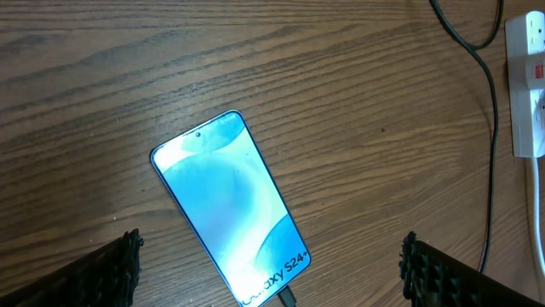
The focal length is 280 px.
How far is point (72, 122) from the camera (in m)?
0.179
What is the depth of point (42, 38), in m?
0.170
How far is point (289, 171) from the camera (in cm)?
25.1
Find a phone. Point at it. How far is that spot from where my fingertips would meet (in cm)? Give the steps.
Where the fingertips would meet: pixel (270, 252), depth ≈ 9.5 cm
Phone: pixel (209, 162), depth ≈ 21.0 cm
Ahead = object depth - fingertip depth = 21.0 - 9.5 = 11.5 cm
Right of the fingertips ≈ -4.8 cm
Down from the fingertips ≈ -2.7 cm
Distance = √(ahead² + right² + down²) = √(11.5² + (-4.8)² + (-2.7)²) = 12.8 cm
